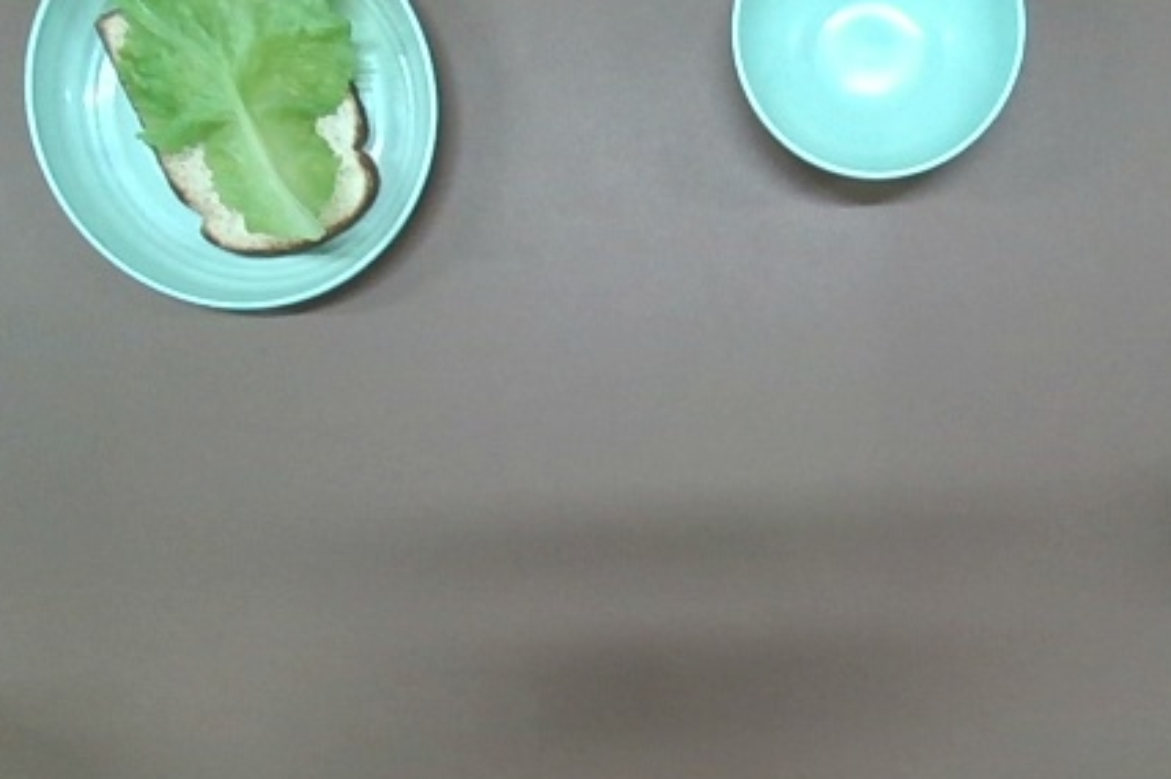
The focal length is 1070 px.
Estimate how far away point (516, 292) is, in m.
0.551
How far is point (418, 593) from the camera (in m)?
0.572
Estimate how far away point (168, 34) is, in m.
0.504
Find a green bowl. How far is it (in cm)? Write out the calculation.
Location: (881, 4)
Edge pixels: (733, 28), (1024, 28)
Size in the image = 1024 - 733 = 291 px
Actual size ~ 13.4 cm
Depth = focal length * actual size / size in the image = 1070 * 13.4 / 291 = 49.3 cm
